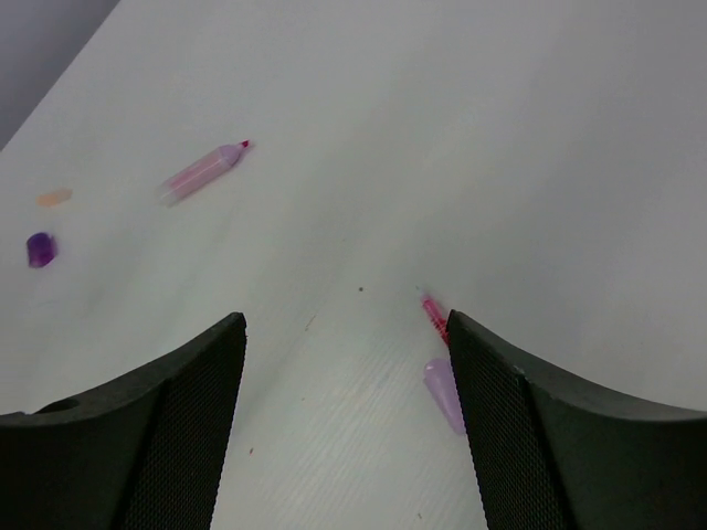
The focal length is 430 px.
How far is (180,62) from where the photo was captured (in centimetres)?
48.1

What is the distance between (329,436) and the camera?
28.5 centimetres

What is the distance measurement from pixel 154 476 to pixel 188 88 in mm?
464

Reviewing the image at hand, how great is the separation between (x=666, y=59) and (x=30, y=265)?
0.585m

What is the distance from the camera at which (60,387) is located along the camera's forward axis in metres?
0.385

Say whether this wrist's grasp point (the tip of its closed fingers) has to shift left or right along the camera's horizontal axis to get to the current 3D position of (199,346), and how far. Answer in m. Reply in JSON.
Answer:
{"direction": "left", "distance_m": 0.038}

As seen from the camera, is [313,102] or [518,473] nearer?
[518,473]

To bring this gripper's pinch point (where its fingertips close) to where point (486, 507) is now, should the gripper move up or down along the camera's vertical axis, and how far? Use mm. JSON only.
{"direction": "down", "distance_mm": 43}

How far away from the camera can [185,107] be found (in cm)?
45.1

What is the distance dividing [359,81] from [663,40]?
8.83 inches

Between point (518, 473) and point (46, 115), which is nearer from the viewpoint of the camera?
point (518, 473)

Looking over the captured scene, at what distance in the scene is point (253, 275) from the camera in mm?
349

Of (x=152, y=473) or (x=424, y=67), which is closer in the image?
(x=152, y=473)

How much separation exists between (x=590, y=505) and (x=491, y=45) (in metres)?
0.357

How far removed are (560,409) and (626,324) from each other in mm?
211

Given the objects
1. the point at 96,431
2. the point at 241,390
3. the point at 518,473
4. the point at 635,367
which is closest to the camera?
the point at 96,431

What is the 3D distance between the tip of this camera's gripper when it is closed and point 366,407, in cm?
15.2

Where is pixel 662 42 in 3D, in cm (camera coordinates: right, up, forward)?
(21.4, 15.4, 29.4)

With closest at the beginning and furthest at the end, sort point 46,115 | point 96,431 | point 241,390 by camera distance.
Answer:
1. point 96,431
2. point 241,390
3. point 46,115

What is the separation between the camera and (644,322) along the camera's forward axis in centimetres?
24.2

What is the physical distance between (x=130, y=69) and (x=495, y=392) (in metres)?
0.573

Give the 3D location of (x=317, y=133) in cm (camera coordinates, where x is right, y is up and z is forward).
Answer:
(-3.0, 11.6, 37.5)

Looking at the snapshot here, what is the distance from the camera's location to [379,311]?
0.988 ft

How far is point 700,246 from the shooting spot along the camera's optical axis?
24.5cm

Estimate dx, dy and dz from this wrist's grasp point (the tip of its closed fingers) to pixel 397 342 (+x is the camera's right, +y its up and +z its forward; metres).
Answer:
(0.032, -0.031, 0.140)

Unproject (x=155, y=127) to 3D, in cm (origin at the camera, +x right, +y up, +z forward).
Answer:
(-21.0, 14.8, 45.8)

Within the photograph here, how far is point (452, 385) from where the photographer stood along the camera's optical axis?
0.835 feet
